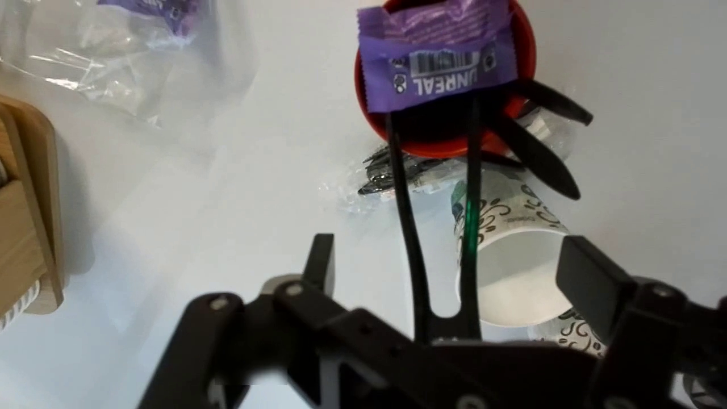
### Point (59, 379) vs point (354, 181): how much deeper into the scene is the first? Round it.
It's 17 cm deeper.

### At what distance from the camera does the UNREAL packet near (440, 62) appear? Round it.
That's 19 cm.

### I want to know how far the red-lined mug near (527, 50) is from the camera. Round it.
Estimated at 20 cm.

### Distance between the red-lined mug near (527, 50) and the UNREAL packet near (440, 62) please
Round it.
Roughly 4 cm in a straight line.

### Which is nearer in depth, point (440, 73) or point (229, 20)?
The nearer one is point (440, 73).

### Which one is deeper in the image, point (375, 295) or point (623, 123)?
Point (375, 295) is farther.

### I'd like the distance from the camera to point (600, 27). Round it.
I'd estimate 29 cm.

